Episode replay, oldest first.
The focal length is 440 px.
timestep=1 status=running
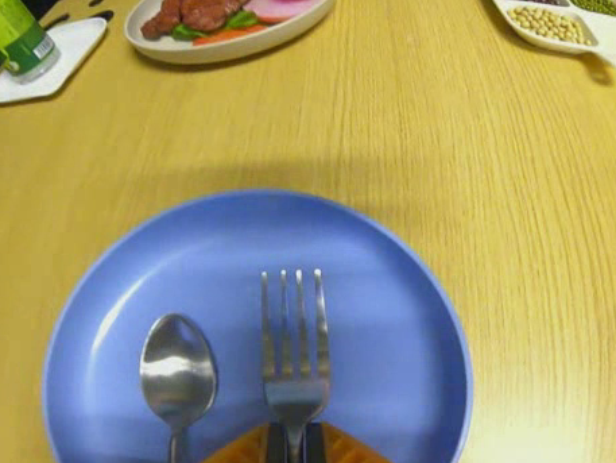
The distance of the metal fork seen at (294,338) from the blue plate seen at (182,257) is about 8.2 centimetres.
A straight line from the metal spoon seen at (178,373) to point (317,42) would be 29.5 centimetres long.
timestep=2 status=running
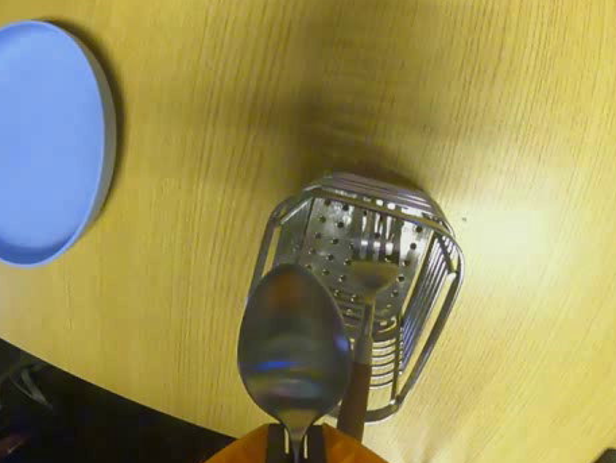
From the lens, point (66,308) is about 33.6 centimetres away.
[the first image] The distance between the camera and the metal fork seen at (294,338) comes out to 19.2 centimetres.
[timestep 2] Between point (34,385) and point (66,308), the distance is 64.1 centimetres.
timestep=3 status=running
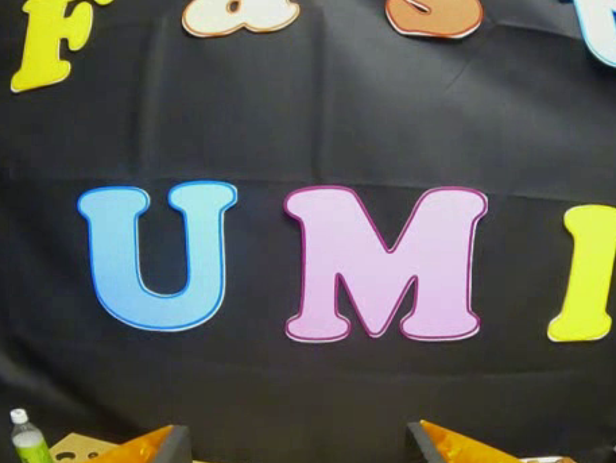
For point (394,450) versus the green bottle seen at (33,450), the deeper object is point (394,450).
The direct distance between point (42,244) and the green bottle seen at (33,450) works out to 48.9 centimetres.
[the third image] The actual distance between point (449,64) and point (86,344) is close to 97.3 centimetres.
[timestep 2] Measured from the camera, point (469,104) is 22.2 centimetres away.
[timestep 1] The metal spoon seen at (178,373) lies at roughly 19.4 centimetres from the camera.
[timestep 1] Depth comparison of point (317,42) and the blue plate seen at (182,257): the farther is point (317,42).
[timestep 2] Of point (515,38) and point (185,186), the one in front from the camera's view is point (515,38).
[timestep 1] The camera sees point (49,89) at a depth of 35.4 centimetres.
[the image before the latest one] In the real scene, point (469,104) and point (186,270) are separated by 21.8 centimetres, point to point.
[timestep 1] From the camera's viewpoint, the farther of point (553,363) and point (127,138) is point (127,138).
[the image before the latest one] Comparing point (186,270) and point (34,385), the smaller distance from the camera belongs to point (186,270).
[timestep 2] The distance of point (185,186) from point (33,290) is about 20.1 centimetres.
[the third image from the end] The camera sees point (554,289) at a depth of 20.1 centimetres.
